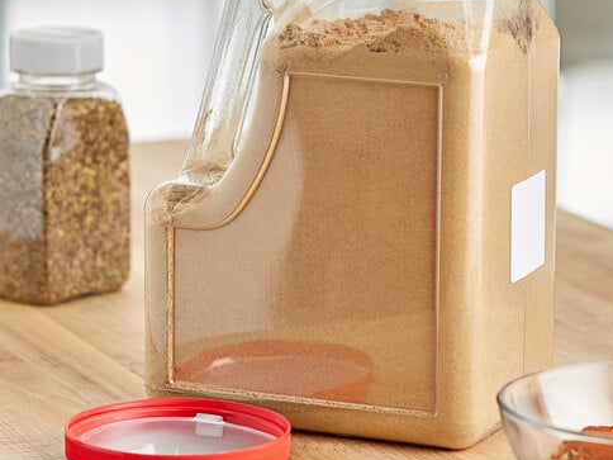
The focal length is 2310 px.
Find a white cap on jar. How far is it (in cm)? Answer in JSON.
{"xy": [56, 51], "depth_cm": 133.6}
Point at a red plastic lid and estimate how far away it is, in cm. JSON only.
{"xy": [176, 441], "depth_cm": 113.2}
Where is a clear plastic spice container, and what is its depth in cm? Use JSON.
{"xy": [366, 189], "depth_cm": 113.7}
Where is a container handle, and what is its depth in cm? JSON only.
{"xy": [238, 62], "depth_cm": 119.1}
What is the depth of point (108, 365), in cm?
127.0
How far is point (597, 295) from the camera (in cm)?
140.7
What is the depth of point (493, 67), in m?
1.130
